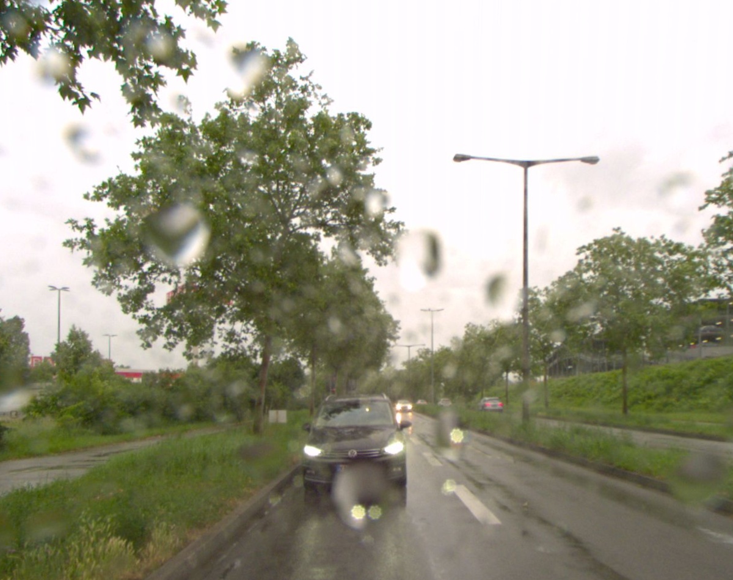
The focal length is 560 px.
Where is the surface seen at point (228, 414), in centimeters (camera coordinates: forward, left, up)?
(3460, 876, -787)

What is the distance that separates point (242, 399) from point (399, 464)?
28.0 meters

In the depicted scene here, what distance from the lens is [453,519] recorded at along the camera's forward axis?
7041 mm

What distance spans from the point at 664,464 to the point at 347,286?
24.4 m

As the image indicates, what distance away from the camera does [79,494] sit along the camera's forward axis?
873cm

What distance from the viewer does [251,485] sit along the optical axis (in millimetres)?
9496

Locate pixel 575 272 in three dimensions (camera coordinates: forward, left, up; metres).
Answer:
(36.68, -13.53, 1.00)

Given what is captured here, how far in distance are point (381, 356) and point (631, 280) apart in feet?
106

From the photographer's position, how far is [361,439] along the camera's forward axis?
8667 mm

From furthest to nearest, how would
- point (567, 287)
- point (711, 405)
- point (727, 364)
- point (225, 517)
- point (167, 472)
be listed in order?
point (727, 364), point (711, 405), point (567, 287), point (167, 472), point (225, 517)

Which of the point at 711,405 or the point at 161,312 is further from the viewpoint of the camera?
the point at 711,405

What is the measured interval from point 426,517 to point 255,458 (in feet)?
15.9

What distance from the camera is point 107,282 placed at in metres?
14.0

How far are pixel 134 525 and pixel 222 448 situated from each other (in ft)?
21.1

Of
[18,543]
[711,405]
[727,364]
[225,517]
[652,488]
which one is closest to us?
[18,543]

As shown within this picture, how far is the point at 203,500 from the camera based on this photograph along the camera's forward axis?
25.6 feet

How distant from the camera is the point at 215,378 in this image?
35.4 m

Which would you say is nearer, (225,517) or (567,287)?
(225,517)

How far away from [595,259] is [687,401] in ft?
72.3

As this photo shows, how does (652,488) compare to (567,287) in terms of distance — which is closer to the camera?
(652,488)

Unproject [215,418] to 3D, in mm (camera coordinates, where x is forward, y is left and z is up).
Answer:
(33802, 9382, -7938)

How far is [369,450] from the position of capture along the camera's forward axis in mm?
8663

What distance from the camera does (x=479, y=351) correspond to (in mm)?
73649
